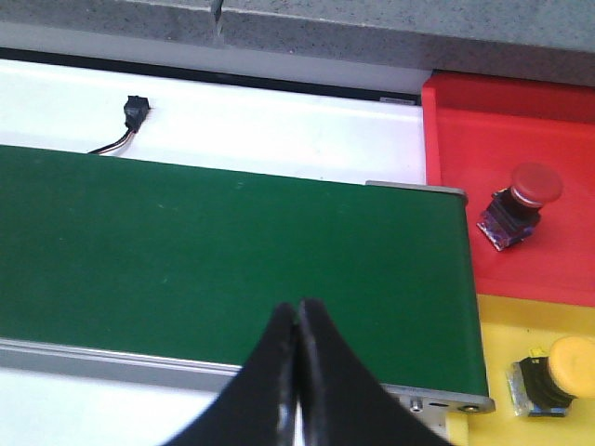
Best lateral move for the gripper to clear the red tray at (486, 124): left.
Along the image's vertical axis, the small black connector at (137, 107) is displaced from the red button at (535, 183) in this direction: up.
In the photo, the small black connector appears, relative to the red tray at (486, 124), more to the left.
